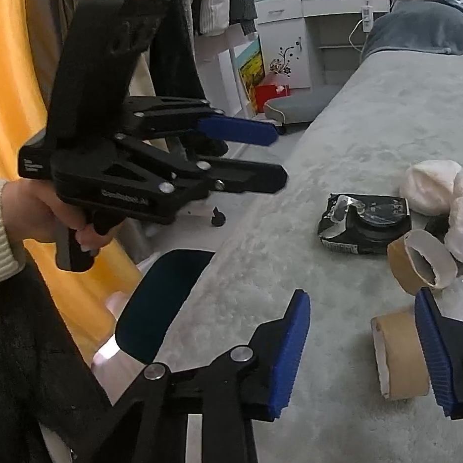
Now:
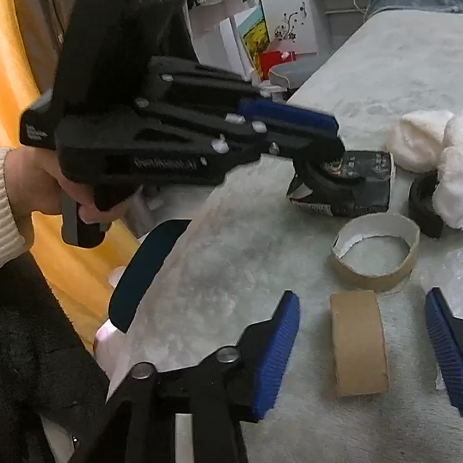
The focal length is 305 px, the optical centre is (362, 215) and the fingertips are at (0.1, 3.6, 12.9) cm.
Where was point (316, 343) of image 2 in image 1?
[354, 358]
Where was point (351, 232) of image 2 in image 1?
[377, 268]
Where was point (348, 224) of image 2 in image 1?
[373, 260]
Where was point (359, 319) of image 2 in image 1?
[402, 333]
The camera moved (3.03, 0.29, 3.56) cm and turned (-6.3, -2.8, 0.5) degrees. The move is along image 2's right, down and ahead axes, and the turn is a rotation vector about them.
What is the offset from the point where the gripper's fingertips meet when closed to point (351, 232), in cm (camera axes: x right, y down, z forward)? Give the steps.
Match in image 1: (377, 268)
Lens distortion: small
With the camera's turn undone = (377, 268) rotated by (6.3, 2.8, -0.5) degrees = (392, 234)
Parallax in x = 392 - 351 = 41 px
Pixels from centre = 392 - 362 = 30 px
Depth = (focal length · move right - pixels from centre · move ahead) / parallax = (305 · 3.03 - 30 · 3.56) / 41 = (924.15 - 106.8) / 41 = 817.35 / 41 = 19.9 cm
Right of the camera = (x - centre x) · depth / focal length = (351 - 362) · 19.9 / 305 = -0.7 cm
Down from the camera = (y - centre y) · depth / focal length = (232 - 215) · 19.9 / 305 = 1.1 cm
From the fingertips = (right, down, depth) - fingertips = (-0.7, 1.1, 19.9) - (0.1, 3.6, 12.9) = (-0.8, -2.5, 7.0) cm
Between the fingers? no
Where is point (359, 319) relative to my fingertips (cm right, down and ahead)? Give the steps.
Match in image 1: (402, 333)
Lens distortion: small
With the camera's turn undone = (402, 333) rotated by (6.3, 2.8, -0.5) degrees = (416, 296)
Parallax in x = 416 - 359 = 57 px
Pixels from centre = 416 - 362 = 54 px
Depth = (focal length · move right - pixels from centre · move ahead) / parallax = (305 · 3.03 - 54 · 3.56) / 57 = (924.15 - 192.24) / 57 = 731.91 / 57 = 12.8 cm
Right of the camera ≈ -0.1 cm
Down from the camera ≈ 4.6 cm
From the fingertips = (right, down, depth) - fingertips = (-0.1, 4.6, 12.8) - (0.1, 3.6, 12.9) = (-0.2, 1.0, -0.1) cm
Between the fingers? yes
